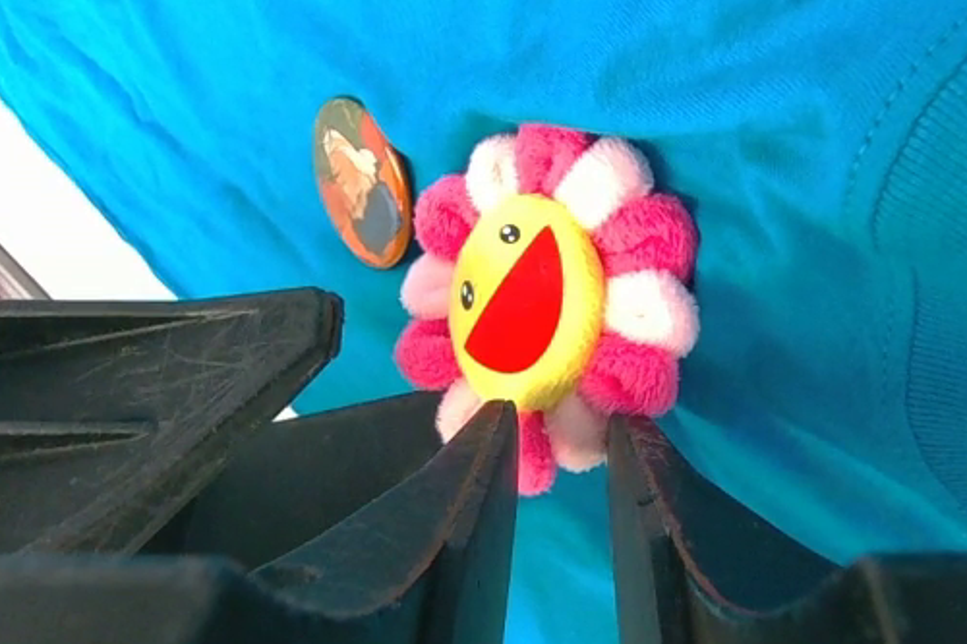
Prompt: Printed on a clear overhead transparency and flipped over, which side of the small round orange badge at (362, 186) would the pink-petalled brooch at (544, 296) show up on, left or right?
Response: Left

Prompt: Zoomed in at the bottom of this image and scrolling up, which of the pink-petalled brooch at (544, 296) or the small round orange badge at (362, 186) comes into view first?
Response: The pink-petalled brooch

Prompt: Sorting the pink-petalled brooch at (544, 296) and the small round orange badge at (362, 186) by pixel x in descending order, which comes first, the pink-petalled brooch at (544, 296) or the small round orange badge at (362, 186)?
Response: The pink-petalled brooch

